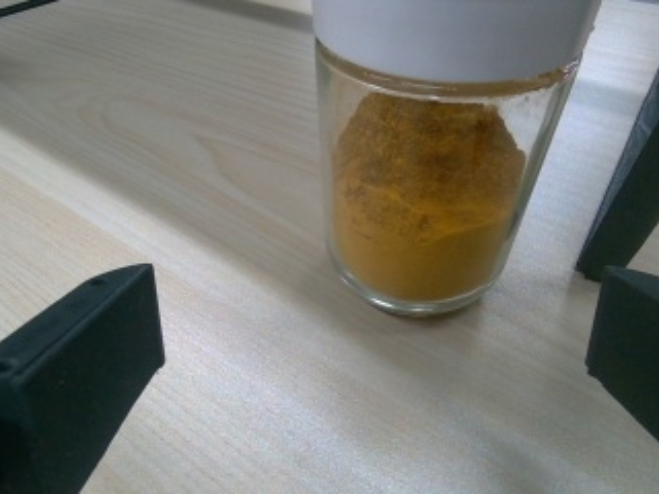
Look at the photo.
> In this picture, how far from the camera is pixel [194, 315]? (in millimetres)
172
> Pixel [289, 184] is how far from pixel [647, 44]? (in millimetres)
321
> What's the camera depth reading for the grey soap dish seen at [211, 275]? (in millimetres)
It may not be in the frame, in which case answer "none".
none
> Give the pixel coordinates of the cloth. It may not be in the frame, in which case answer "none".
none
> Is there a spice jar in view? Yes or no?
yes
